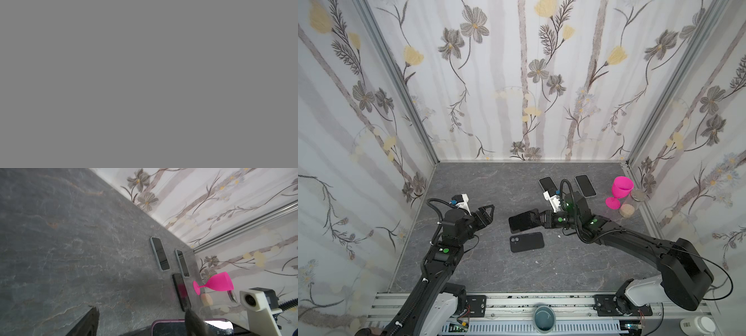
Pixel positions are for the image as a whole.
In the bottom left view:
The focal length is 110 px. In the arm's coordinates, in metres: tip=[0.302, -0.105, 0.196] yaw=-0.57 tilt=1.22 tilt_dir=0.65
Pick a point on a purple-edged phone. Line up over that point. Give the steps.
Purple-edged phone: at (168, 334)
Going straight down, the gripper lands at: (70, 326)
Gap right in the picture ≈ 0.113 m
Gap up in the picture ≈ -0.013 m
Picture right, in the arm's axes = (cos(yaw), sin(yaw)) = (cos(-0.57), sin(-0.57)) = (0.842, -0.540)
Picture up, in the arm's axes = (-sin(yaw), cos(yaw)) = (0.540, 0.842)
Move = gap right · picture right + gap up · picture up = 0.113 · (0.842, -0.540) + (-0.013) · (0.540, 0.842) = (0.088, -0.072) m
Goal = tip + move = (0.302, -0.105) + (0.088, -0.072) = (0.390, -0.177) m
Distance to move = √(0.088² + (-0.072)²) = 0.114 m
Lined up before the move (within 0.02 m)? 0.114 ≥ 0.02, so no
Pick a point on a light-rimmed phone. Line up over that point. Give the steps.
Light-rimmed phone: at (160, 255)
Going straight down, the gripper lands at: (70, 326)
Gap right in the picture ≈ 0.273 m
Gap up in the picture ≈ 0.249 m
Picture right, in the arm's axes = (cos(yaw), sin(yaw)) = (cos(-0.57), sin(-0.57)) = (0.842, -0.540)
Picture up, in the arm's axes = (-sin(yaw), cos(yaw)) = (0.540, 0.842)
Move = gap right · picture right + gap up · picture up = 0.273 · (0.842, -0.540) + 0.249 · (0.540, 0.842) = (0.364, 0.062) m
Goal = tip + move = (0.302, -0.105) + (0.364, 0.062) = (0.666, -0.043) m
Distance to move = √(0.364² + 0.062²) = 0.369 m
Lined up before the move (within 0.02 m)? 0.369 ≥ 0.02, so no
